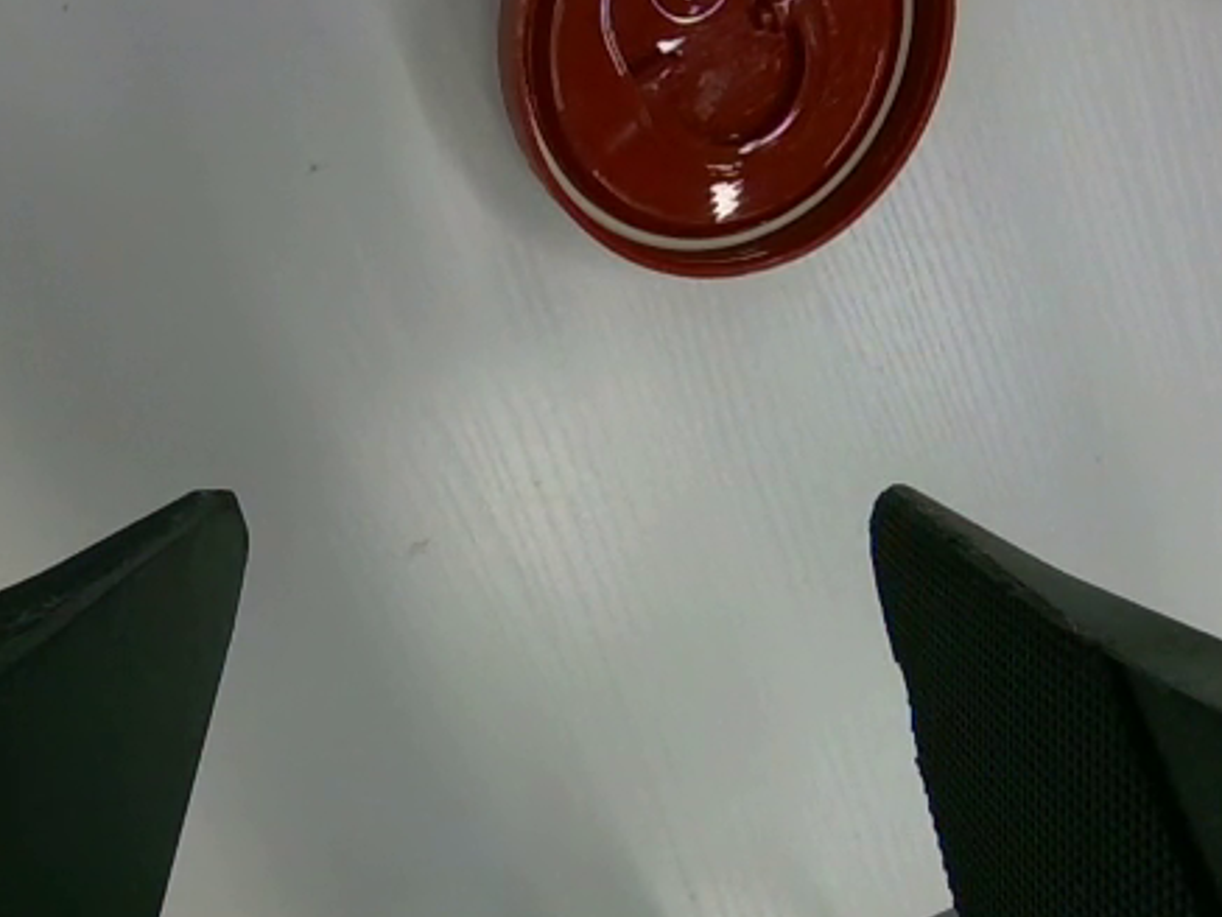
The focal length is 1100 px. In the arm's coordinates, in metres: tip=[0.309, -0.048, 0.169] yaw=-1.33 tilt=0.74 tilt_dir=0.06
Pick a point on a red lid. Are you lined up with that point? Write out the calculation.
Red lid: pixel (728, 18)
Spot straight below the gripper: (464, 366)
Offset right in the image ~ 0.066 m
Offset up in the image ~ 0.089 m
Image right, in the arm's axes = (cos(yaw), sin(yaw)) = (cos(-1.33), sin(-1.33)) = (0.238, -0.971)
Image up, in the arm's axes = (-sin(yaw), cos(yaw)) = (0.971, 0.238)
Move = offset right * image right + offset up * image up = 0.066 * (0.238, -0.971) + 0.089 * (0.971, 0.238) = (0.102, -0.043) m
Goal = tip + move = (0.309, -0.048) + (0.102, -0.043) = (0.411, -0.091) m
Distance to move = sqrt(0.102**2 + (-0.043)**2) = 0.111 m
Lined up (within 0.02 m)? 0.111 >= 0.02, so no
